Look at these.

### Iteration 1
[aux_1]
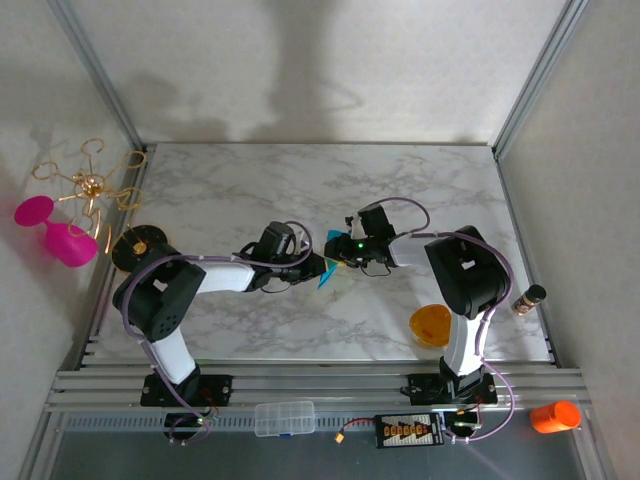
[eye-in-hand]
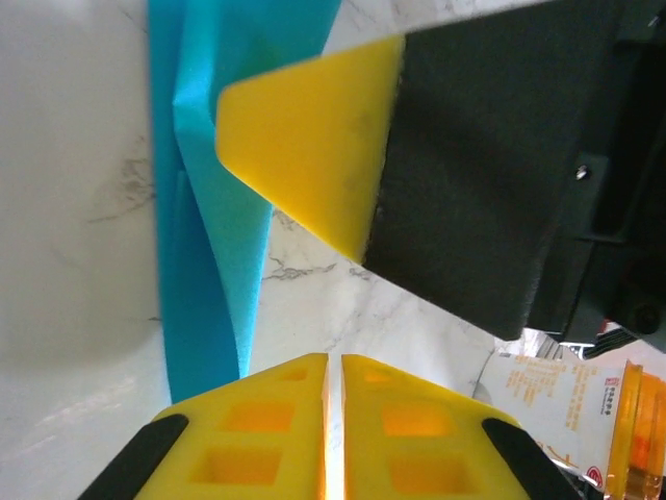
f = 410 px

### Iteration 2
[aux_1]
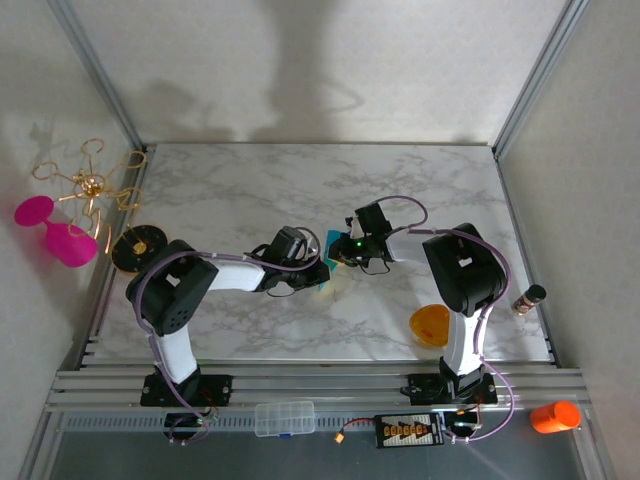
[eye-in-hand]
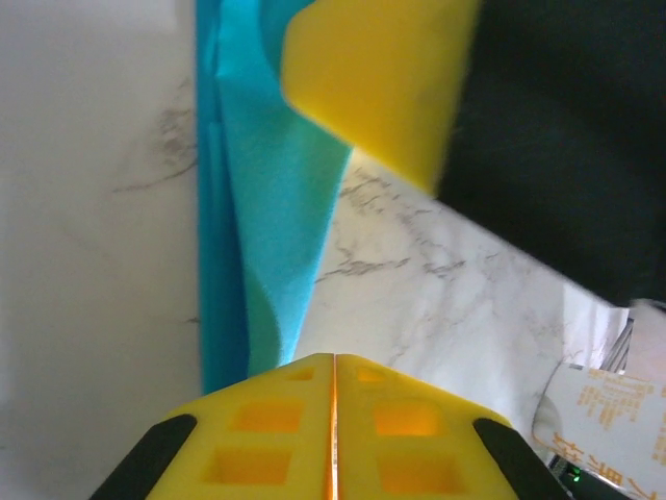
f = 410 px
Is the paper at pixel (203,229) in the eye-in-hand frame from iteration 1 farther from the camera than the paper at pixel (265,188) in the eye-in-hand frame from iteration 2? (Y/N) Y
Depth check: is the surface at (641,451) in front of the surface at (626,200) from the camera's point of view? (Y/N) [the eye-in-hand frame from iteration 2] N
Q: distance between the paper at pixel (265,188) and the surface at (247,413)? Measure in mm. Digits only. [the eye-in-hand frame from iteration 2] 43
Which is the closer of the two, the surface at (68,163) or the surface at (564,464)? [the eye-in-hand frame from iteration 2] surface at (68,163)
